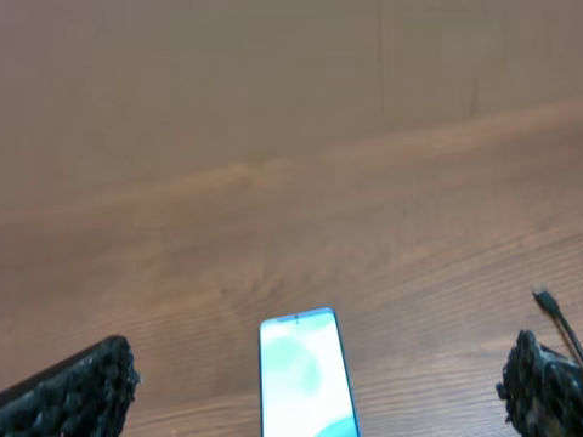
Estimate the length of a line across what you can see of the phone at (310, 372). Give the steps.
Actual size ~ 7.5 cm
Edge pixels: (260, 374), (346, 371)
Size in pixels = sqrt((346 - 260)**2 + (374 - 371)**2) = 86 px
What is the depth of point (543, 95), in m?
0.626
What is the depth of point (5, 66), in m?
0.490
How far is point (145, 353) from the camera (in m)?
0.382
